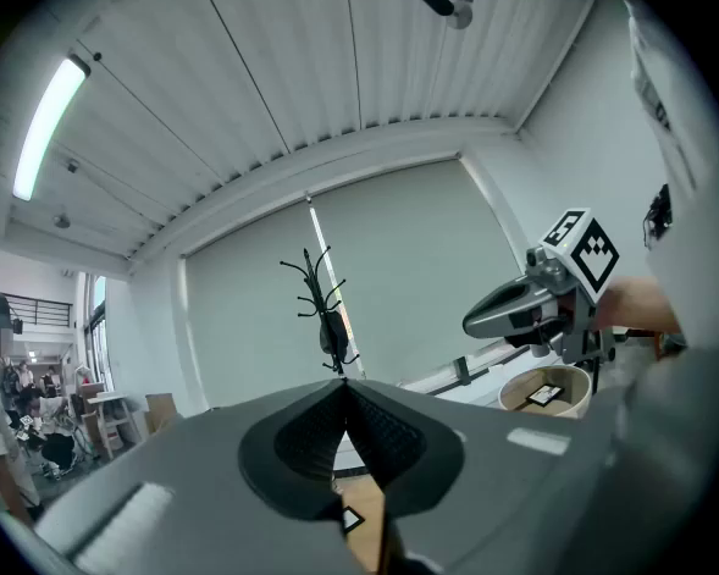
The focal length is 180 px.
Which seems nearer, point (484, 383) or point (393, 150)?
point (484, 383)

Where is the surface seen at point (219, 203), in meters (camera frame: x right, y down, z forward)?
(-1.421, -0.880, 1.500)

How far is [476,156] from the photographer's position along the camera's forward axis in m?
1.574

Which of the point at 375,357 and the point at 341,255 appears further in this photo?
the point at 341,255

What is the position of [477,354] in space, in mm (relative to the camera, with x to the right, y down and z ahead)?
(1157, 643, 1573)

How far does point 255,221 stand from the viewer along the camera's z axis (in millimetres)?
1746

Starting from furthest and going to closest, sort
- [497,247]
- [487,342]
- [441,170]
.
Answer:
[441,170]
[497,247]
[487,342]

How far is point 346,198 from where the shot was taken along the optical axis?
1.734 m

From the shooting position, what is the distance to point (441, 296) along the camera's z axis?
1.537 metres

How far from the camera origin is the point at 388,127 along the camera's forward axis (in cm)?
152.3

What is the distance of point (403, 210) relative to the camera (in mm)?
1687

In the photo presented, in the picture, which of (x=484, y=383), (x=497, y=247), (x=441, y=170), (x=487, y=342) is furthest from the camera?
(x=441, y=170)

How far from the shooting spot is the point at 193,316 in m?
1.622

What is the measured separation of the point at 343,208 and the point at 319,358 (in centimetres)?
141.6

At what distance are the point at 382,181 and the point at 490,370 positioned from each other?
208.4 cm

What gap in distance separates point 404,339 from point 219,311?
1.852 metres

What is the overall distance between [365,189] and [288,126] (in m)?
0.934

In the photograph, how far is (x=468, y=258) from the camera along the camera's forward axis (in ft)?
5.203

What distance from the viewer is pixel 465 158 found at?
171.7 centimetres

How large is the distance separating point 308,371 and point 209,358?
1155mm

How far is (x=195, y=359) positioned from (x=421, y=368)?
92.50 inches

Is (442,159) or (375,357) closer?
(375,357)

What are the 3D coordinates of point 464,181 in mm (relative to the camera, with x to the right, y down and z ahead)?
(1157, -1162, 1730)
